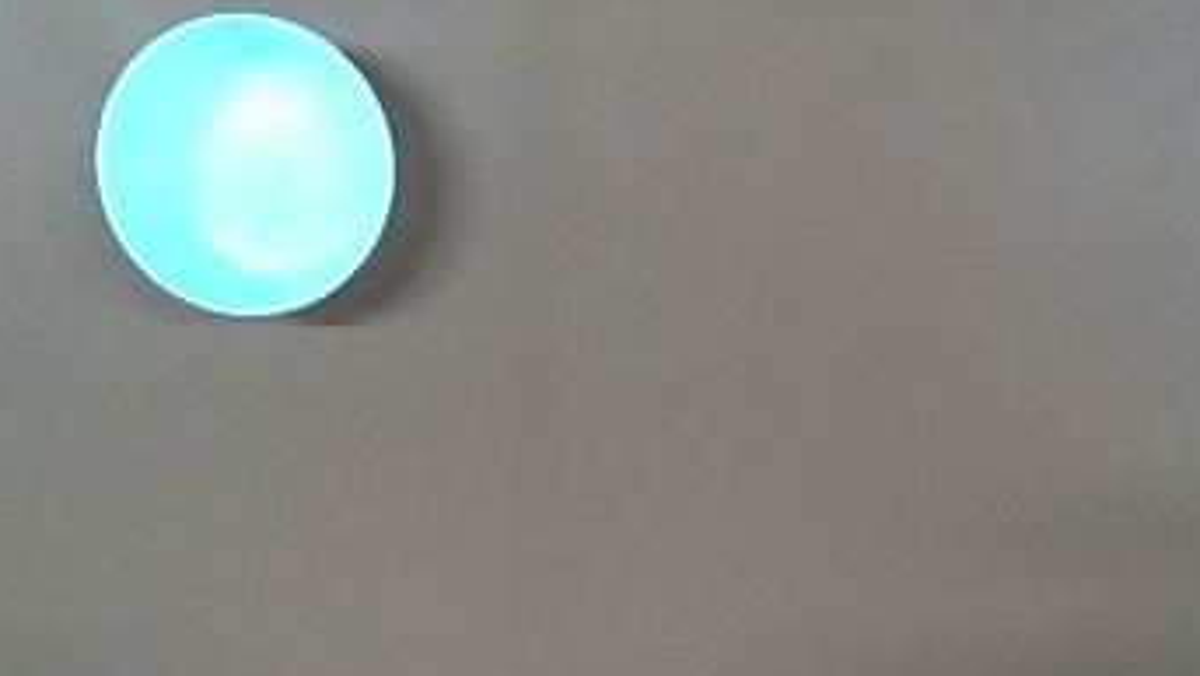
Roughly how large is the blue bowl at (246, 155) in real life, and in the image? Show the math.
True span ≈ 12.1 cm
Edge pixels: (244, 15), (244, 313)
Span in the image = 313 - 15 = 298 px
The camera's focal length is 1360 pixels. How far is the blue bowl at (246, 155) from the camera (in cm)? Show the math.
Distance from the camera = focal length · true span / span in the image = 1360 · 12.1 / 298 = 55.2 cm
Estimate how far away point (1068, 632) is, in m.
0.604
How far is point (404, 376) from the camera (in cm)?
59.4
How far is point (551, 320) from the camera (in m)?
0.590
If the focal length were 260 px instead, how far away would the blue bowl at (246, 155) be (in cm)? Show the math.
Distance from the camera = focal length · true span / span in the image = 260 · 12.1 / 298 = 10.6 cm
